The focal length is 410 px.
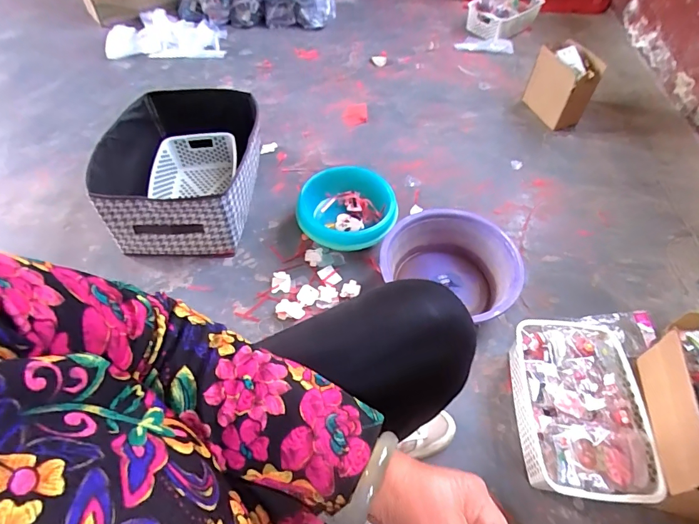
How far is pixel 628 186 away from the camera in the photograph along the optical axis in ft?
3.776

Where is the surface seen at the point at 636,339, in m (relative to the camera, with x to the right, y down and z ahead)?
(0.612, 0.166, 0.879)

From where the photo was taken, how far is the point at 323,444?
0.295m

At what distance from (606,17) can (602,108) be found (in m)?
0.687

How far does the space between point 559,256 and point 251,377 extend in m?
0.934

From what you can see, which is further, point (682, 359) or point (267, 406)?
point (682, 359)

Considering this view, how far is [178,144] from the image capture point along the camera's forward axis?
3.913 ft

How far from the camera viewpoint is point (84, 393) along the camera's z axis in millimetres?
196

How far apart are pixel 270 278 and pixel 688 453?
81.4 cm

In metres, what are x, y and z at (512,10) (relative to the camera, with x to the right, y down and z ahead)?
(0.630, -0.976, 1.598)

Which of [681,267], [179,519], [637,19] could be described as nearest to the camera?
[179,519]

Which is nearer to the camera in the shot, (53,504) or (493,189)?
(53,504)

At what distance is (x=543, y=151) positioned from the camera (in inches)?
48.30

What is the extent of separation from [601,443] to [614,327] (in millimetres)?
309

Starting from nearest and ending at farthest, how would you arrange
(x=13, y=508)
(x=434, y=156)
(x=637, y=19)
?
(x=13, y=508) < (x=434, y=156) < (x=637, y=19)

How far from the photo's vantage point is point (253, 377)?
315 mm

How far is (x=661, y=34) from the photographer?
4.854 ft

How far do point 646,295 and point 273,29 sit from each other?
6.130ft

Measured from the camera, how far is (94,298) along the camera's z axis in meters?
0.266

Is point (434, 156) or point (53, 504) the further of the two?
point (434, 156)

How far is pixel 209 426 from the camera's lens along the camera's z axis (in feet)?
0.970

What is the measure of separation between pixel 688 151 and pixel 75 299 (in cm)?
161.7

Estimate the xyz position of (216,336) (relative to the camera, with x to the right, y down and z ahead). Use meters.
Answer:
(-0.106, 0.059, 0.327)
